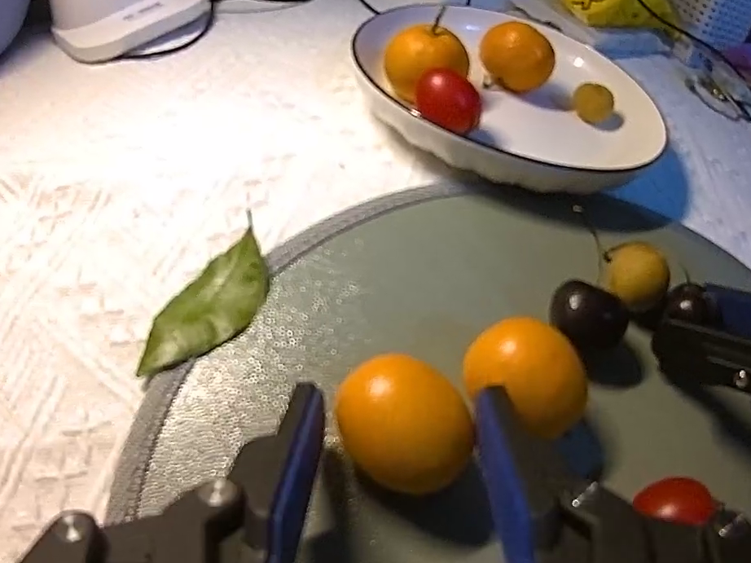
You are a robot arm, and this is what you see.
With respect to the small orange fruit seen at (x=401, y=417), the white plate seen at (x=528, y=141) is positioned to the right in the frame.
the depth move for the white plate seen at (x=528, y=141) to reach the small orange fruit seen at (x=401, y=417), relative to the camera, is closer
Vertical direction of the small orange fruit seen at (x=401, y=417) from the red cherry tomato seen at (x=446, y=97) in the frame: down
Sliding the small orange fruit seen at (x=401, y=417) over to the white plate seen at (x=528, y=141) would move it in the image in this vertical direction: up.
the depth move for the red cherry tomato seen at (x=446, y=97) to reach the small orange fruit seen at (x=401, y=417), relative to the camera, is closer
